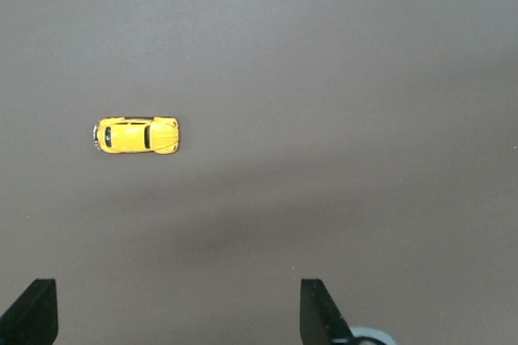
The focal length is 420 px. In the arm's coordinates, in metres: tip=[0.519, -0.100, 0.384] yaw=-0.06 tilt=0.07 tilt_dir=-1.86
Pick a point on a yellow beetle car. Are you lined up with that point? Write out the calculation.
Yellow beetle car: at (119, 136)
Spot straight below the gripper: (203, 132)
Offset right in the picture ≈ -0.104 m
Offset up in the picture ≈ 0.004 m
Picture right, in the arm's axes = (cos(yaw), sin(yaw)) = (cos(-0.06), sin(-0.06)) = (0.998, -0.060)
Picture up, in the arm's axes = (-sin(yaw), cos(yaw)) = (0.060, 0.998)
Move = offset right × picture right + offset up × picture up = -0.104 × (0.998, -0.060) + 0.004 × (0.060, 0.998) = (-0.104, 0.010) m
Target = tip + move = (0.519, -0.100) + (-0.104, 0.010) = (0.415, -0.090) m
Length of the move = √((-0.104)² + 0.010²) = 0.104 m
Lined up (within 0.02 m)? 0.104 ≥ 0.02, so no
